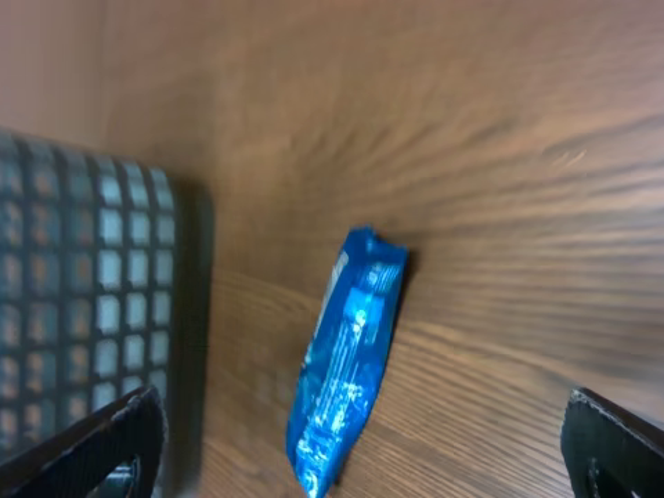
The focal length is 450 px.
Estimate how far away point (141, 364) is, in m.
0.390
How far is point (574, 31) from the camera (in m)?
0.212
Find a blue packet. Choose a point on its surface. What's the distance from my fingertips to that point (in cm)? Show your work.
Where the fingertips would meet: at (360, 411), depth ≈ 9.5 cm
Blue packet: at (345, 360), depth ≈ 27.7 cm
Ahead = object depth − fingertip depth = 27.7 − 9.5 = 18.2 cm
Right of the fingertips ≈ -1.0 cm
Down from the fingertips ≈ 3.5 cm
Straight-line distance = √(ahead² + right² + down²) = √(18.2² + (-1.0)² + 3.5²) = 18.6 cm
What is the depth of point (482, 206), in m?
0.245
